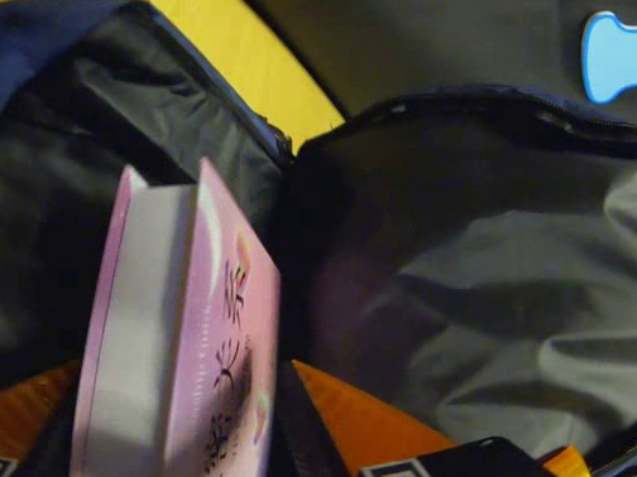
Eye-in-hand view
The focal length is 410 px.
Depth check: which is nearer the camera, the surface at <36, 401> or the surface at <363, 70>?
Should be the surface at <36, 401>.

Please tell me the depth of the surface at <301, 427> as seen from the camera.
11.0 centimeters.

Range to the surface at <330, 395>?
The depth is 12.5 centimeters.

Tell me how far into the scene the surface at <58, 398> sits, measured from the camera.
Close to 9.5 centimeters.

